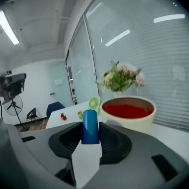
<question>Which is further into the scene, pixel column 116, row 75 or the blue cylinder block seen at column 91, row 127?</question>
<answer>Pixel column 116, row 75</answer>
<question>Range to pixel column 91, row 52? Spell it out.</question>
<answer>Fifty-nine centimetres</answer>
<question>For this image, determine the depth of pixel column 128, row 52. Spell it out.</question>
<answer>Thirty centimetres</answer>
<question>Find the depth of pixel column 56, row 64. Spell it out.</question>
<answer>One hundred eighty-five centimetres</answer>
